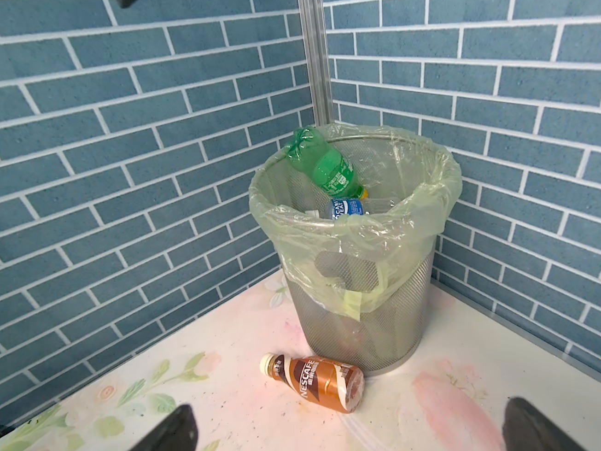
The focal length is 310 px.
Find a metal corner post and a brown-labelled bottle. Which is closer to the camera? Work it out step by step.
Metal corner post: at (312, 45), depth: about 63.8 cm
Brown-labelled bottle: at (317, 381), depth: about 43.4 cm
Comparison: 43.4 < 63.8
Closer to the camera: brown-labelled bottle
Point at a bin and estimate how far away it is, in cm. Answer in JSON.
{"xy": [356, 323], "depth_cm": 41.9}
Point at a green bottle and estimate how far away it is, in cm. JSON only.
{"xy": [325, 165], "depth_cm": 49.1}
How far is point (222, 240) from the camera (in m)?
0.669
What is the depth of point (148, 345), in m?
0.639
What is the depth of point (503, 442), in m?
0.405
